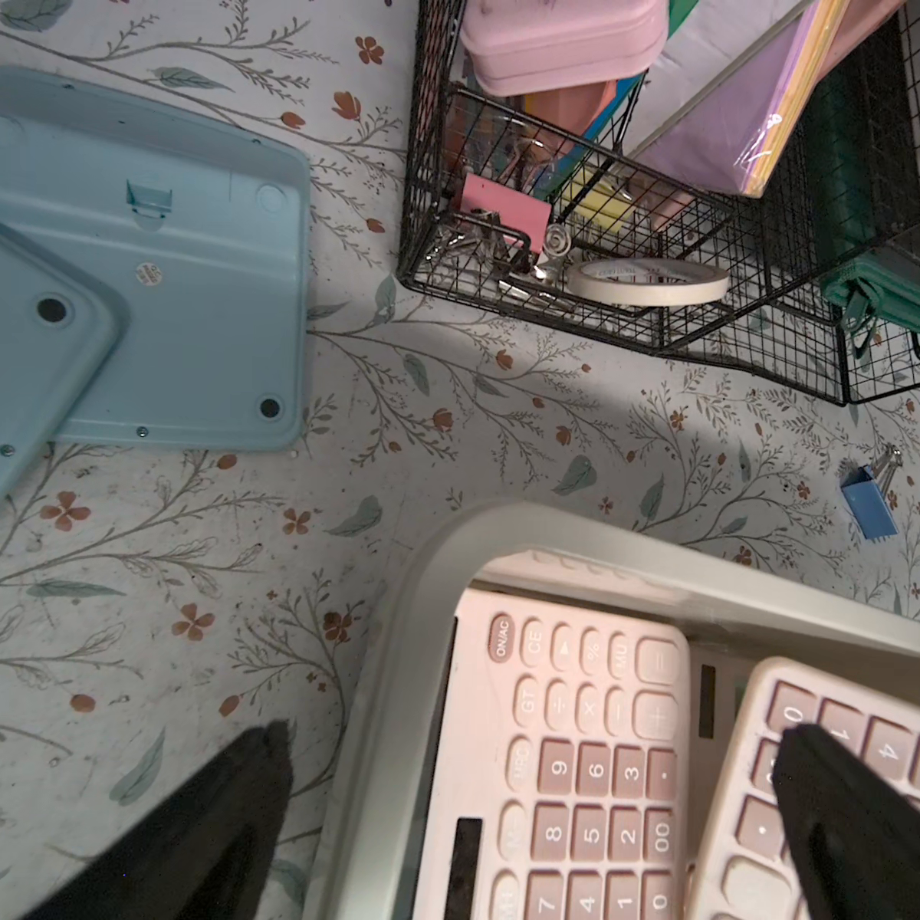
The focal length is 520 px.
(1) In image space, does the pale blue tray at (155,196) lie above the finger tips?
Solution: Yes
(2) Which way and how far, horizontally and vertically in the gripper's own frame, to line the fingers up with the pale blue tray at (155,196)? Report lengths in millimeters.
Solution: left: 146 and up: 83
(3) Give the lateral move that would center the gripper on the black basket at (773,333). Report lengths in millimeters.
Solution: right: 205
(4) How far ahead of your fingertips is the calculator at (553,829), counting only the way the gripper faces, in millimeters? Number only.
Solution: 53
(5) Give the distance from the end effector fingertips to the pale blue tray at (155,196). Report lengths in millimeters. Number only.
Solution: 234
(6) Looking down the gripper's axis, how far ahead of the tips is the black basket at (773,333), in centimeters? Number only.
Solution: 36.0
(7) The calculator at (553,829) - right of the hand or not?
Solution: Yes
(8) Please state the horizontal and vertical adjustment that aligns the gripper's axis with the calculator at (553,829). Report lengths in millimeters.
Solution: right: 11 and down: 117
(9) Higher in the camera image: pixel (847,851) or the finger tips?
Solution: The finger tips
